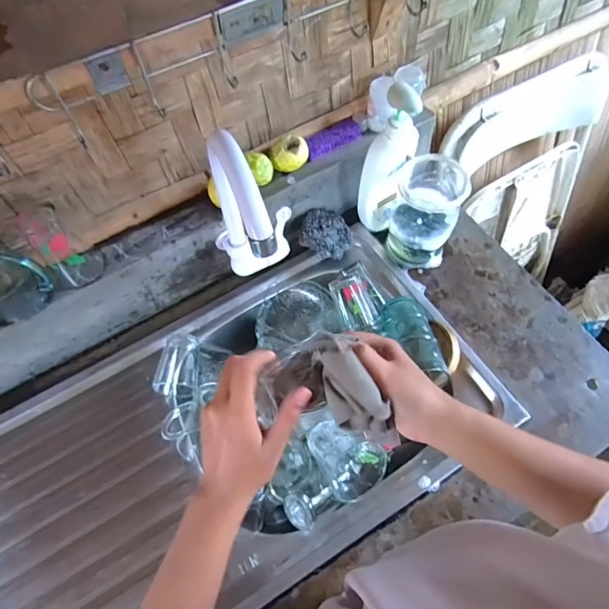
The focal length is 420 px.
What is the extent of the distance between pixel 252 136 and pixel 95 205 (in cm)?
25.2

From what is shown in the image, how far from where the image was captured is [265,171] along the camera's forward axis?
0.63 meters

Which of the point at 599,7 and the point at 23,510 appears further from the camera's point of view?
the point at 599,7

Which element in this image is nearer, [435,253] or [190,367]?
[190,367]

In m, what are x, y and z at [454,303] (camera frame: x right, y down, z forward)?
(0.238, -0.001, 0.662)

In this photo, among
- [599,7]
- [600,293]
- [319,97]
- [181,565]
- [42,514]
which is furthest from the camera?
[600,293]

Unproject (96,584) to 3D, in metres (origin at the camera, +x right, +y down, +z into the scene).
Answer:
(-0.248, 0.335, 0.500)

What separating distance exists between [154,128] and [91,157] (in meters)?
0.09

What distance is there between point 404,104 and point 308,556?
581mm

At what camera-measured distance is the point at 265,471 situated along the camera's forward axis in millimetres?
353

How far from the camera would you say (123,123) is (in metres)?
0.54

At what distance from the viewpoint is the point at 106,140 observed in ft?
1.78

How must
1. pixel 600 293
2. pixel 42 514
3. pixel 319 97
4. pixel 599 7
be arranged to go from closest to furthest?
pixel 42 514, pixel 319 97, pixel 599 7, pixel 600 293

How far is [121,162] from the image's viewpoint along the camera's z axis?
0.57 m

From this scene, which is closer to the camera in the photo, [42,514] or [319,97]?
[42,514]

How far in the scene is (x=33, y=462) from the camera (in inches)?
23.62

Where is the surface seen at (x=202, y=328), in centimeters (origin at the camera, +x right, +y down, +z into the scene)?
(-16.4, 3.8, 67.5)

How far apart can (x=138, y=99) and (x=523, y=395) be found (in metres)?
0.65

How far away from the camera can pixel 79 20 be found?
313mm

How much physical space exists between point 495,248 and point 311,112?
37.9cm

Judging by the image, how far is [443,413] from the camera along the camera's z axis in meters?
0.36

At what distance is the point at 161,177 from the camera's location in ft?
2.02

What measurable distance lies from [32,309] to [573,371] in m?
0.76
